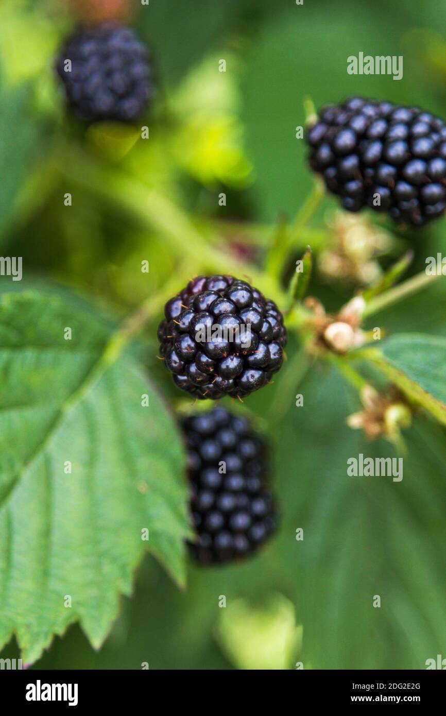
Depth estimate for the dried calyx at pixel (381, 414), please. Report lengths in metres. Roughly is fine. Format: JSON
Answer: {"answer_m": 0.16}
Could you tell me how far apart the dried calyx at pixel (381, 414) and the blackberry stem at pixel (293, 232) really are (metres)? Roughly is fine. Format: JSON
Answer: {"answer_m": 0.04}
